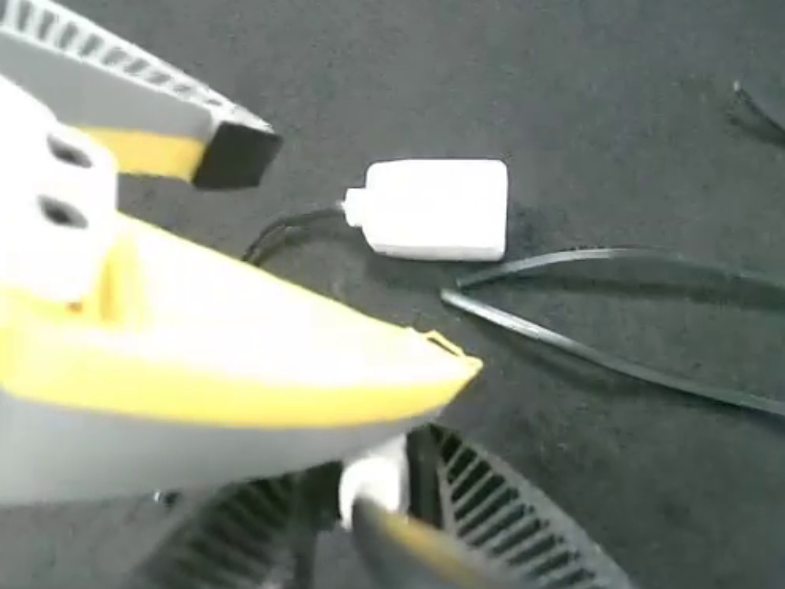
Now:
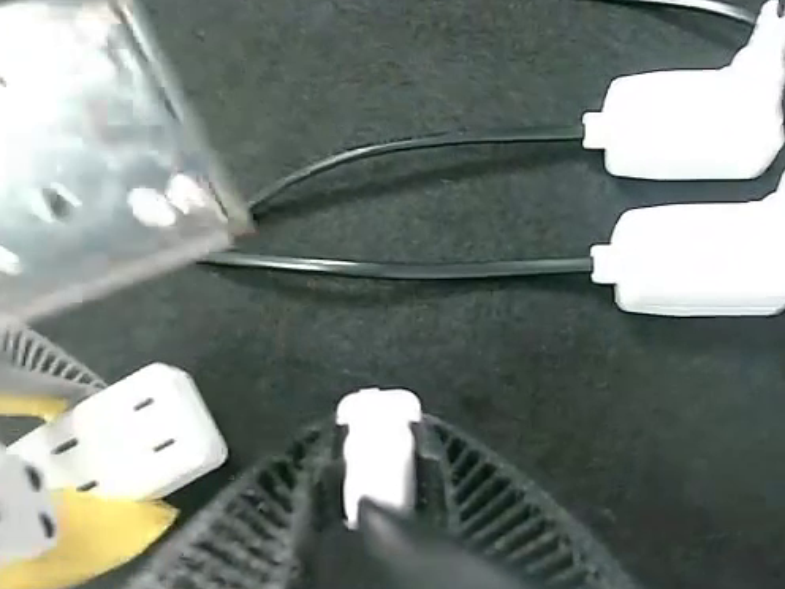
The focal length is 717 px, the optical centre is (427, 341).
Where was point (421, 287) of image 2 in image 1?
[645, 388]
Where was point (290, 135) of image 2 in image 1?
[554, 217]
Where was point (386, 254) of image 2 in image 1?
[619, 349]
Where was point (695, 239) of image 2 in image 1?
out of view
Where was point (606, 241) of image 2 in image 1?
out of view
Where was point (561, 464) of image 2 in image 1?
out of view
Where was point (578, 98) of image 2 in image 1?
out of view
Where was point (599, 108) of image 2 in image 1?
out of view
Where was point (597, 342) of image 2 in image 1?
out of view
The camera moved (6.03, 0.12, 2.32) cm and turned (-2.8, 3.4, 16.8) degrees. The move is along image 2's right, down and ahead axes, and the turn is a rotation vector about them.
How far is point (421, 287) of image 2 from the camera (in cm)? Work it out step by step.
Same point in image 1: (645, 388)
Lens distortion: small
Corrected for the turn = (645, 388) rotated by (2.8, -3.4, -16.8) degrees = (599, 295)
Parallax in x = 599 − 421 = 178 px
Pixels from centre = 599 − 427 = 172 px
Depth = (focal length × move right − pixels from centre × move ahead) ÷ parallax = (717 × 6.03 − 172 × 2.32) ÷ 178 = (4323.51 − 399.04) ÷ 178 = 3924.47 ÷ 178 = 22.0 cm
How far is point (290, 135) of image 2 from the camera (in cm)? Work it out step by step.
Same point in image 1: (554, 217)
Lens distortion: small
Corrected for the turn = (554, 217) rotated by (2.8, -3.4, -16.8) degrees = (466, 157)
Parallax in x = 466 − 290 = 176 px
Pixels from centre = 466 − 427 = 39 px
Depth = (focal length × move right − pixels from centre × move ahead) ÷ parallax = (717 × 6.03 − 39 × 2.32) ÷ 176 = (4323.51 − 90.48) ÷ 176 = 4233.03 ÷ 176 = 24.1 cm
